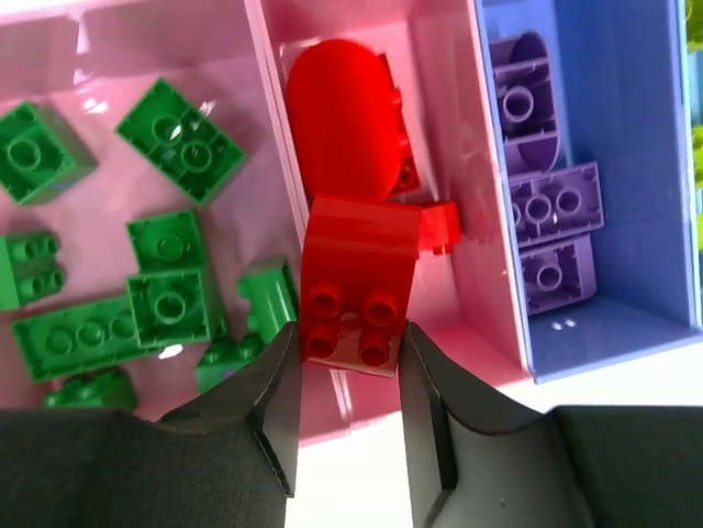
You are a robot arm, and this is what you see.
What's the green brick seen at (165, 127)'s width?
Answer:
30 millimeters.
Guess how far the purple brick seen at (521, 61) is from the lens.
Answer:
190 millimeters.
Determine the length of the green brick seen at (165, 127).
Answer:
48 millimeters.
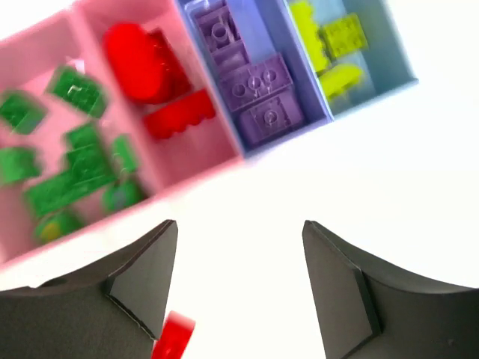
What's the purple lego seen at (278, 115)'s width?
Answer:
32 millimeters.
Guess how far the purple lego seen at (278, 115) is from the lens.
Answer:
279 millimeters.
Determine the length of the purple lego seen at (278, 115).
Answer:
60 millimeters.
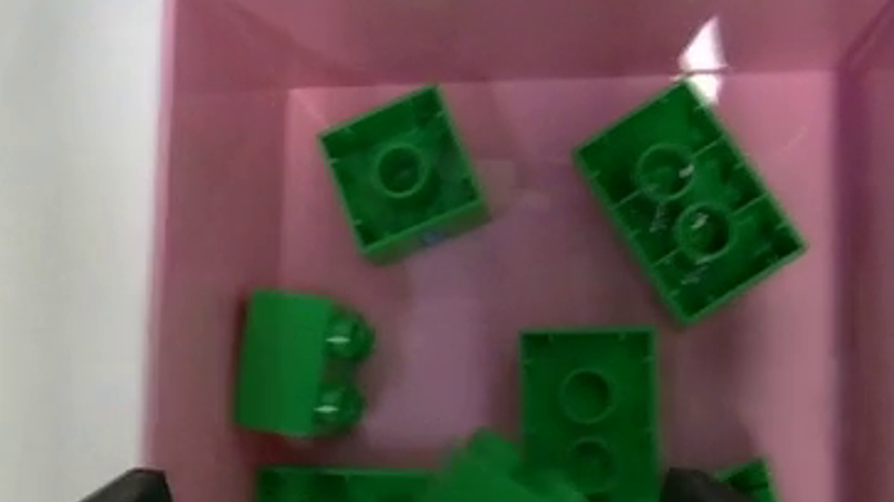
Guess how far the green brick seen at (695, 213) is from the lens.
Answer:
216 millimeters.
